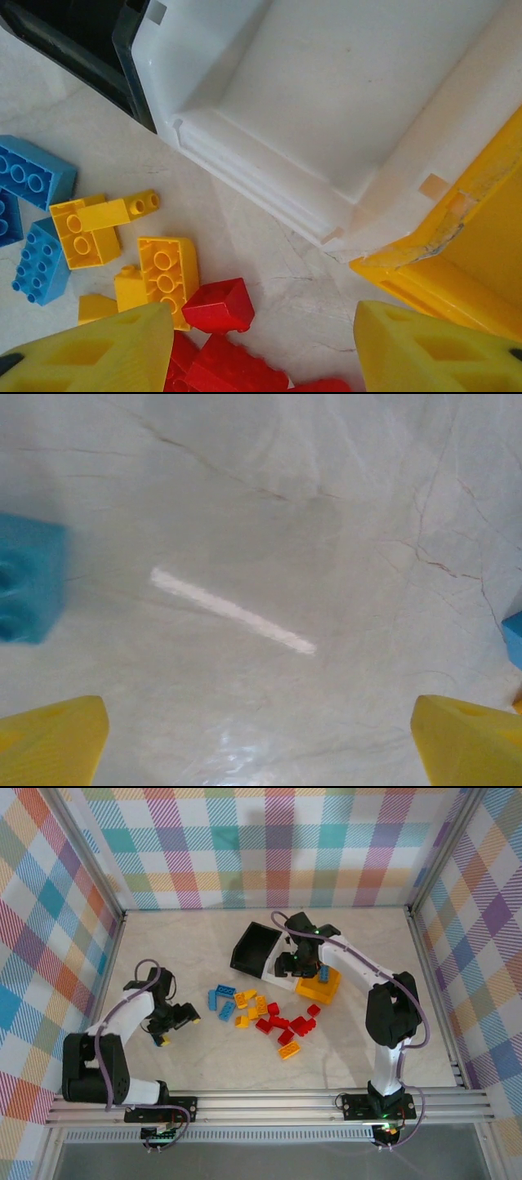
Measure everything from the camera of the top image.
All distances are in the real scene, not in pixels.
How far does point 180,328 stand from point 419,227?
0.168m

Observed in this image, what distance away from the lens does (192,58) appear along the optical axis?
14.9 centimetres

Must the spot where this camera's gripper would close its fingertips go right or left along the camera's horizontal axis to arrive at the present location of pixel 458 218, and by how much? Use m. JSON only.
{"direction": "right", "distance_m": 0.061}

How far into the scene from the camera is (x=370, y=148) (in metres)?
0.175

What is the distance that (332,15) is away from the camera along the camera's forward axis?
167 millimetres

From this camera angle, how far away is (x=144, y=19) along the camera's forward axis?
116 millimetres

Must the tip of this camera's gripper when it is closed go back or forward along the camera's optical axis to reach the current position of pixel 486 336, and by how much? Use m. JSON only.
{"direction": "back", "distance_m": 0.025}

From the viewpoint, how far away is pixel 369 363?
81 mm

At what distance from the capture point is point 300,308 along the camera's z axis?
0.209 meters

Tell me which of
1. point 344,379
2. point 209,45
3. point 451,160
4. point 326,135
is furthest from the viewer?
point 344,379

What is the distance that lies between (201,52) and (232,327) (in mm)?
160

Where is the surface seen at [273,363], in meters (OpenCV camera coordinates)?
(0.012, 0.116, 0.224)

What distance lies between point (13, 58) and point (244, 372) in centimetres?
27.4

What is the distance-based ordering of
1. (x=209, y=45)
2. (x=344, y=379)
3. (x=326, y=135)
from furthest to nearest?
(x=344, y=379), (x=326, y=135), (x=209, y=45)

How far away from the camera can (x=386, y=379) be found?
72mm

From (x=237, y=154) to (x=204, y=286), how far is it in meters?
0.108

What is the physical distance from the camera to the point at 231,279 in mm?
218

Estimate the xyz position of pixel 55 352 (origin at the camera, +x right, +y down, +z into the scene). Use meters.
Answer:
(-0.041, 0.032, 0.065)

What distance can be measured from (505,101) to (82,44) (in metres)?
0.186

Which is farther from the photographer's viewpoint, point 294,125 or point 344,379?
point 344,379

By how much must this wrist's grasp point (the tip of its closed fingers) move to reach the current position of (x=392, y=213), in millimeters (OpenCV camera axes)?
(44, -30, 14)

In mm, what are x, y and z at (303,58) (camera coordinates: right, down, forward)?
(26, -76, 175)

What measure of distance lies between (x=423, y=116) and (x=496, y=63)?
6.2 centimetres

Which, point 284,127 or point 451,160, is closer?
point 451,160

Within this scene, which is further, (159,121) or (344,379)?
(344,379)

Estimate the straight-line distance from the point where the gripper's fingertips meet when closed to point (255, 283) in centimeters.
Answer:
12.4

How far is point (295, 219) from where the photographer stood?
0.156 meters
